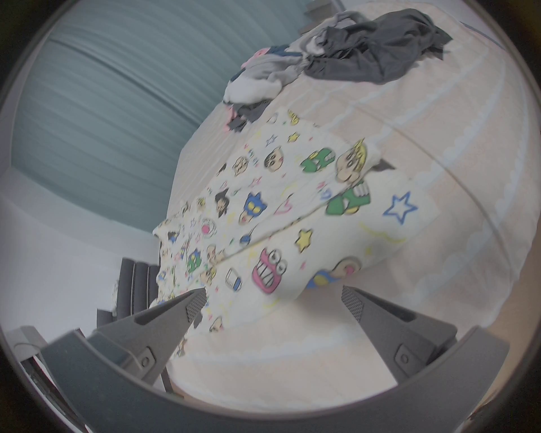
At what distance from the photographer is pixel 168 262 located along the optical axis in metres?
0.391

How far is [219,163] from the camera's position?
0.389 meters

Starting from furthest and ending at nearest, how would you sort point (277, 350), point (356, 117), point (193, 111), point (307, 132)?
1. point (193, 111)
2. point (307, 132)
3. point (356, 117)
4. point (277, 350)

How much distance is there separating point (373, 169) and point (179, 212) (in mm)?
519

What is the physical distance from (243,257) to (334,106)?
284 mm

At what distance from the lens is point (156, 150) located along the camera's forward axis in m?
1.142

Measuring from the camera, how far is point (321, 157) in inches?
7.07

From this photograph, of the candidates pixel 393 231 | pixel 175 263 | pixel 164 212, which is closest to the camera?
pixel 393 231

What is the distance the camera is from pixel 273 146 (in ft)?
0.825

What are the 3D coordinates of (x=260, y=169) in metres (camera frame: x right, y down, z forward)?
(-0.017, -0.081, 0.248)

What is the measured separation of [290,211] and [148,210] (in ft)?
7.002

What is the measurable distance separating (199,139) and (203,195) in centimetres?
63.6

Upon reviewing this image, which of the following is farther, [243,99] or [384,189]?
[243,99]

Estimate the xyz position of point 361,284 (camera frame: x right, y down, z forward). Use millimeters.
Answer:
(76, 56, 103)

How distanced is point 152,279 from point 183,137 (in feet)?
5.422

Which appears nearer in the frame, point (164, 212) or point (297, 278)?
point (297, 278)

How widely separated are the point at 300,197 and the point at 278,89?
1.223 ft

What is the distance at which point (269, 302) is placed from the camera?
144 millimetres

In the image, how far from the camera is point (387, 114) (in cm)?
13.8

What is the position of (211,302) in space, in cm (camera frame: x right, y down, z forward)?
(-9.3, 13.6, 20.1)

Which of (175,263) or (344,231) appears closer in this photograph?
(344,231)

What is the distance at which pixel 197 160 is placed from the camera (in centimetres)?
57.9

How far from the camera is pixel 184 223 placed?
0.392m
